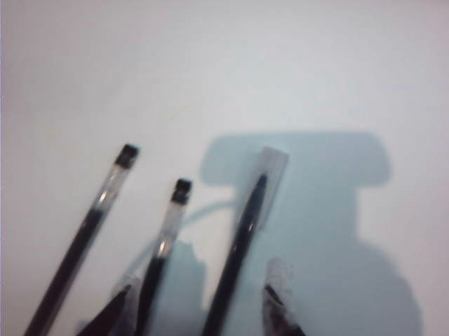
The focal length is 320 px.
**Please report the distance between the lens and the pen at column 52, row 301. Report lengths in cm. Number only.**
15.7

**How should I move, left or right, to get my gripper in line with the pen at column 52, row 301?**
left

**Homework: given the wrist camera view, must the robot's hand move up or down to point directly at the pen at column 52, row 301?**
down

